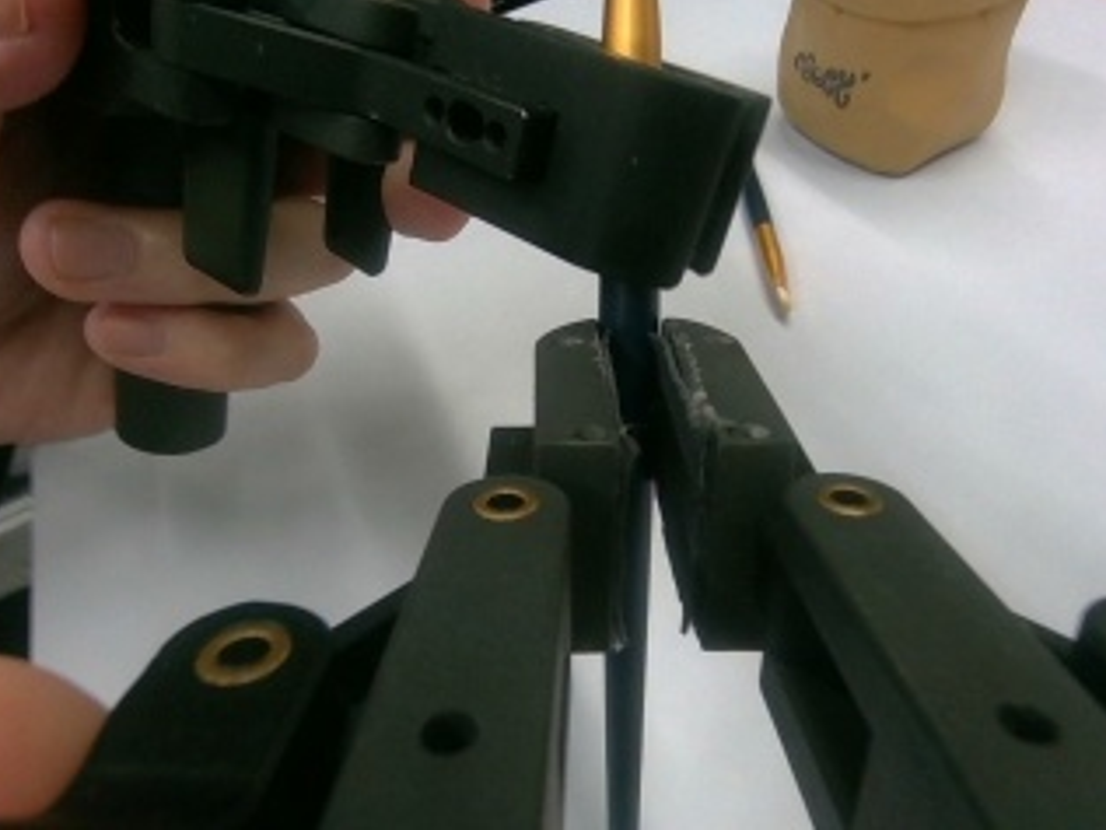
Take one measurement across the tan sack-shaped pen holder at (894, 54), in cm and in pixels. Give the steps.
Real size ≈ 8.0 cm
Edge pixels: (778, 82), (1002, 82)
Size in the image = 1002 - 778 = 224 px
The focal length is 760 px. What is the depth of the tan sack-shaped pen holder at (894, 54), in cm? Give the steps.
Distance from the camera = focal length * real size / size in the image = 760 * 8.0 / 224 = 27.1 cm
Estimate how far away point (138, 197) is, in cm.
15.7
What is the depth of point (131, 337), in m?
0.154
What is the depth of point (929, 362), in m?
0.228
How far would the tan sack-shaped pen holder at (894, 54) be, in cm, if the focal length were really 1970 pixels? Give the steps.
Distance from the camera = focal length * real size / size in the image = 1970 * 8.0 / 224 = 70.4 cm
